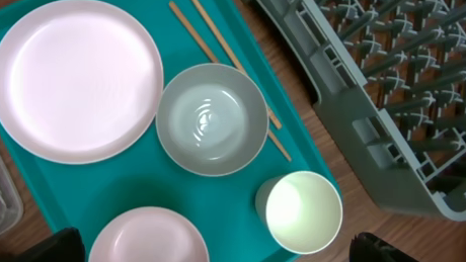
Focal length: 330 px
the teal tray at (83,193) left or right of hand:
left
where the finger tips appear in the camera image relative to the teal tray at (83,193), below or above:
below
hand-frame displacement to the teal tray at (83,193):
153 mm left, 156 mm down, 229 mm forward
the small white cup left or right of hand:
right
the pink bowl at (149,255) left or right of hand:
left
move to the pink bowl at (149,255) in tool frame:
77 mm left, 214 mm down, 194 mm forward
